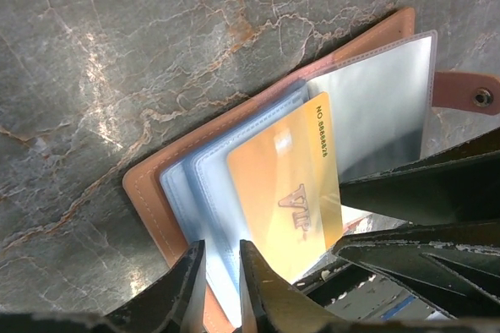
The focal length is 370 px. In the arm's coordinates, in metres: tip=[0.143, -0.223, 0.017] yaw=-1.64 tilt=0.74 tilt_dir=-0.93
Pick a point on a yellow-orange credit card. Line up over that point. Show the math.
Yellow-orange credit card: pixel (281, 165)
Spot straight below the gripper: (219, 248)
Gap right in the image: about 0.028 m
Gap up in the image: about 0.031 m
Image right, in the arm's axes = (cos(yaw), sin(yaw)) = (cos(-1.64), sin(-1.64)) = (-0.069, -0.998)
Image up, in the arm's axes = (-sin(yaw), cos(yaw)) = (0.998, -0.069)
Move = gap right * image right + gap up * image up = 0.028 * (-0.069, -0.998) + 0.031 * (0.998, -0.069) = (0.029, -0.030) m
Goal = tip + move = (0.143, -0.223) + (0.029, -0.030) = (0.172, -0.253) m
Length of the move = sqrt(0.029^2 + (-0.030)^2) = 0.042 m
Already lined up (within 0.02 m)? 0.042 >= 0.02, so no
